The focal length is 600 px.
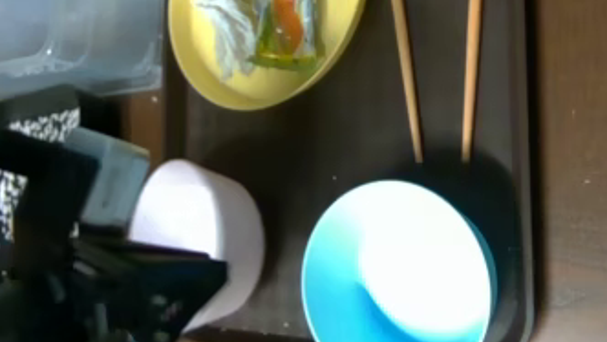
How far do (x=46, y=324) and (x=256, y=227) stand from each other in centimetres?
16.7

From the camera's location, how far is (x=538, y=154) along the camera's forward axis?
1.068 ft

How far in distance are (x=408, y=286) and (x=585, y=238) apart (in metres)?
0.112

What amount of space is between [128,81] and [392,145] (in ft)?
0.868

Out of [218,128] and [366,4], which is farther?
[218,128]

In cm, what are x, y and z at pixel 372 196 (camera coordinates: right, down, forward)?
(4.1, 1.5, 34.4)

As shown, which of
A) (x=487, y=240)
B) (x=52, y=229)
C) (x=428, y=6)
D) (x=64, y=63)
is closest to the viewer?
(x=52, y=229)

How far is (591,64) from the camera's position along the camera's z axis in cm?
31.0

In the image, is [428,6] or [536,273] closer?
[536,273]

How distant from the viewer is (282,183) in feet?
1.434

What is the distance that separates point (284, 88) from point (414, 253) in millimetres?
153

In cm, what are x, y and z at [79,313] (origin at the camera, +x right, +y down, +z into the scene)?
(-10.3, 6.6, 29.5)

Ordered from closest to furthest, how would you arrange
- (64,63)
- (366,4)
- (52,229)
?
(52,229)
(366,4)
(64,63)

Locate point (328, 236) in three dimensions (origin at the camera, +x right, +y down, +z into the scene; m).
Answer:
(0.016, 0.040, 0.362)

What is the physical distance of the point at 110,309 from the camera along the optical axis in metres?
0.291

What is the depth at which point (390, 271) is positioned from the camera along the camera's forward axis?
1.226 ft

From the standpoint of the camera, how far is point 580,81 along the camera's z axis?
1.026 feet

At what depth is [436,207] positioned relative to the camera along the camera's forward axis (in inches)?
13.12

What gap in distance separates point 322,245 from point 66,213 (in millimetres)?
141

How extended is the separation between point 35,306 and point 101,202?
55 millimetres

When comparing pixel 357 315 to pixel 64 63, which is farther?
pixel 64 63

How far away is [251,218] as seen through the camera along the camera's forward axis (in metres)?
0.431

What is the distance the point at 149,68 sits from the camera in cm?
52.2
